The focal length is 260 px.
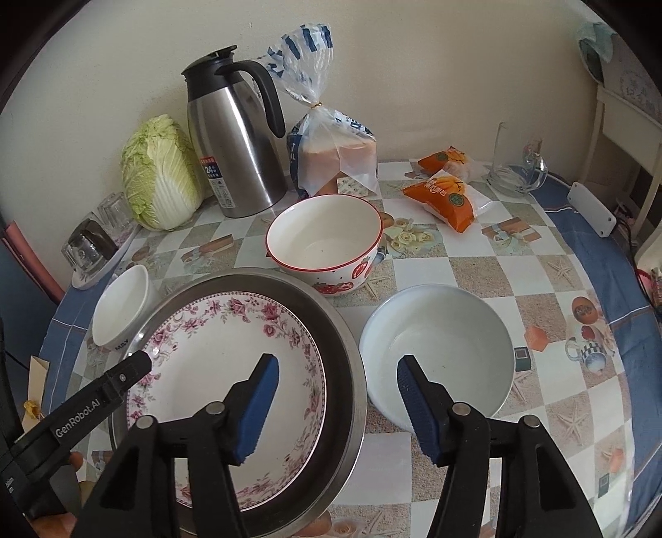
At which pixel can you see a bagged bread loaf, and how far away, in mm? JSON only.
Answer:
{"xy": [337, 153], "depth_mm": 284}

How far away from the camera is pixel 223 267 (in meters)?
0.311

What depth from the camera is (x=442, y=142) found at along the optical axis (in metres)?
0.398

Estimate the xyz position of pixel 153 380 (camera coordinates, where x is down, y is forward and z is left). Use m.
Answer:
(0.081, 0.178, 0.166)

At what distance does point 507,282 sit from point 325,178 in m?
0.258

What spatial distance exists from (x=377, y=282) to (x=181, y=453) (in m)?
0.234

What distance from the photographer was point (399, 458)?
0.527ft

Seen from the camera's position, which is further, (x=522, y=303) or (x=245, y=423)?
(x=522, y=303)

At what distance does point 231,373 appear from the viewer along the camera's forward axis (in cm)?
19.3

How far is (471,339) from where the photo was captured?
18.1 centimetres

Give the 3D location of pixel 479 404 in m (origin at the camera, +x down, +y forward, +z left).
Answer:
(0.078, 0.144, -0.100)

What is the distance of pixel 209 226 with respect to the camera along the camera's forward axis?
38.5 cm

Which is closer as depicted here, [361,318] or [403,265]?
[361,318]

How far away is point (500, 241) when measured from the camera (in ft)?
0.903

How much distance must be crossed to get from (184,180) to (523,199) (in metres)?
0.575

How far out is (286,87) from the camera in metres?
0.245

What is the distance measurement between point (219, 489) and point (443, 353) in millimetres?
189

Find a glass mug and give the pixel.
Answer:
(517, 166)

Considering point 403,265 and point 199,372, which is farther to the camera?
point 403,265
